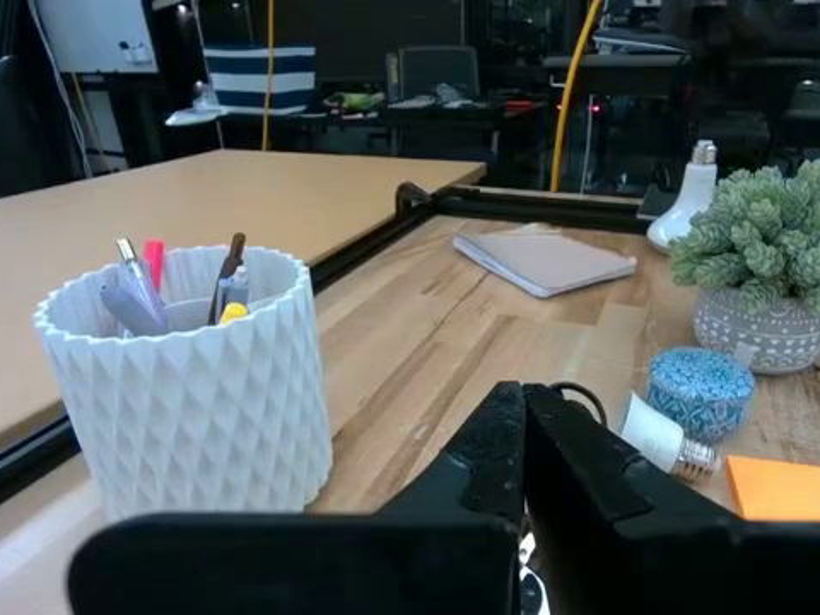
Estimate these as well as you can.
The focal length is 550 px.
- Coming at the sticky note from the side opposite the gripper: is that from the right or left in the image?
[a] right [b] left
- [a] right
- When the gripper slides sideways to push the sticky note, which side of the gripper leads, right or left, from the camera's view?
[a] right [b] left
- [a] right
